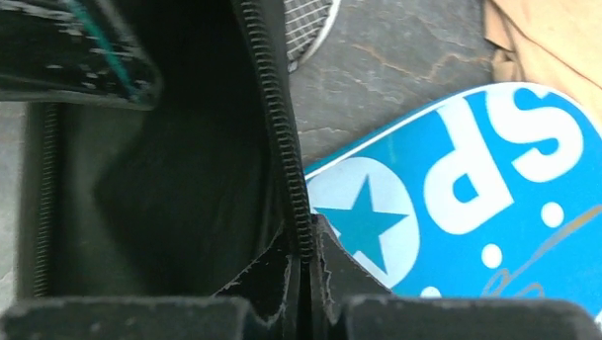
Length of the straight line joining the blue cover at (487, 182) and the beige cloth at (557, 14), in inches?
7.1

In three-dimensional space, how far apart are the point at (362, 293) and the point at (470, 140), in inches?
11.9

How far from the camera would you say the point at (470, 140) is, in inches?
13.7

